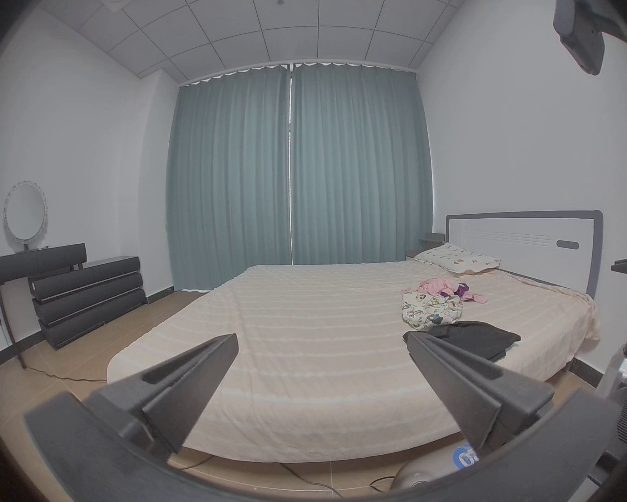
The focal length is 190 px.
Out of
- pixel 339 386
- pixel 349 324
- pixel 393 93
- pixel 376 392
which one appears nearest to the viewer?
pixel 376 392

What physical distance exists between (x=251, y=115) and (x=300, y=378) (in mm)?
2455

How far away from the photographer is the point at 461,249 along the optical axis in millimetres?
1370

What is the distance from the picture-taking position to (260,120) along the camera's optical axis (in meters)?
1.826

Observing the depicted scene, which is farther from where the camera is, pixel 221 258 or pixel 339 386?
pixel 221 258

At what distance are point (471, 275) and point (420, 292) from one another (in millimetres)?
656

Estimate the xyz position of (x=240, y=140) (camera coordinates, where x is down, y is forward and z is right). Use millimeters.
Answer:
(-1262, 1862, -853)

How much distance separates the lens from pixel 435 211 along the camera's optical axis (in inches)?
74.01

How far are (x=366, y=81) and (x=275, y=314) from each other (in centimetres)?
269.6

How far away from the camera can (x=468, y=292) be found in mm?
720

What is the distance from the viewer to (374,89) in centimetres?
175.0

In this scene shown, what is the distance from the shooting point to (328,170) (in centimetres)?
190.7

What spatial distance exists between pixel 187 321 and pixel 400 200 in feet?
7.106

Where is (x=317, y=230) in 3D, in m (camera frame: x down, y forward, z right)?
(-0.223, 1.995, 0.044)

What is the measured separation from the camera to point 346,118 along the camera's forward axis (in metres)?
1.816

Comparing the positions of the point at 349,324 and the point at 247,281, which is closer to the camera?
the point at 349,324

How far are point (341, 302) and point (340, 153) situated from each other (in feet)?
5.491

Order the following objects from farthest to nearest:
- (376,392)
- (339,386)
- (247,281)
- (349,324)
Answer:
(247,281), (349,324), (339,386), (376,392)

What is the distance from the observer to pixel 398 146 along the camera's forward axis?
185.1 centimetres

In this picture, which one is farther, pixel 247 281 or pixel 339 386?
pixel 247 281

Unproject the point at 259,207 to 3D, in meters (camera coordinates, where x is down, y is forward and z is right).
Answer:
(-0.479, 1.987, -0.599)

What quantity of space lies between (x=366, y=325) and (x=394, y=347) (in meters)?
0.154

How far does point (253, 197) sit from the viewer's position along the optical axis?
197.3 cm
